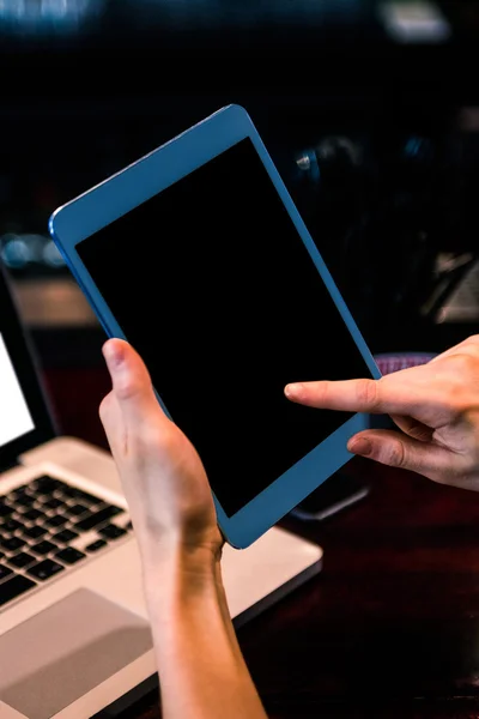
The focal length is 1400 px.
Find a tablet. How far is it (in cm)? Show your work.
Position in the image: (222, 313)
Endpoints: (157, 151), (297, 503)
Apparent span = √((297 − 157)² + (503 − 151)²) = 379 px
True span ≈ 19.3 cm
Depth = focal length × true span ÷ apparent span = 1400 × 19.3 ÷ 379 = 71.3 cm
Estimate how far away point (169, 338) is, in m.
0.68
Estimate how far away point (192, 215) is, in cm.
70.7
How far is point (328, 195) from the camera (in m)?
0.87
